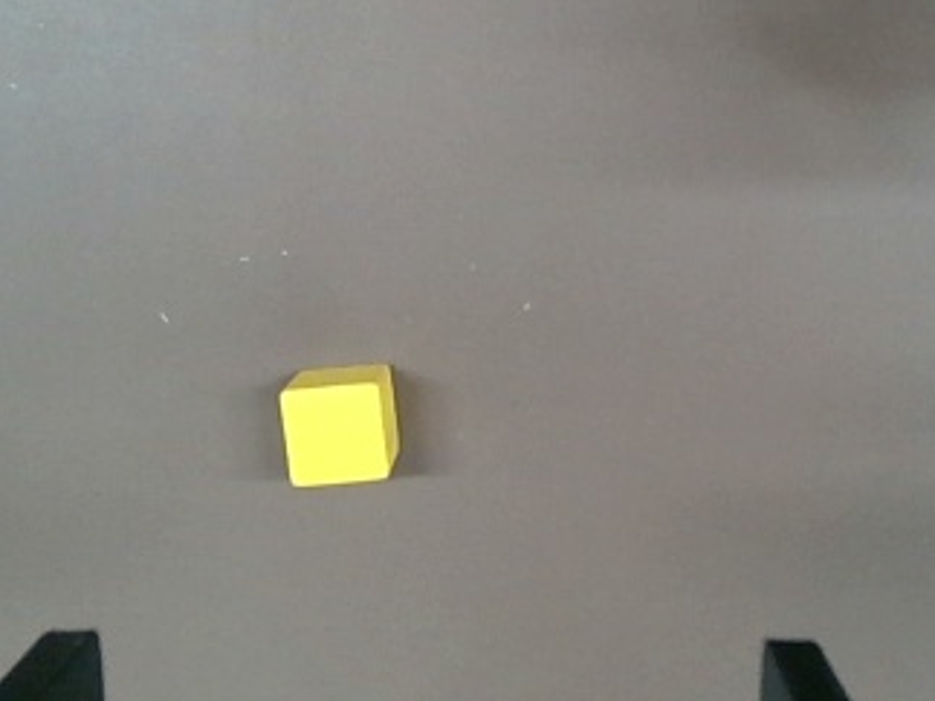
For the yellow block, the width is 5.4 centimeters.
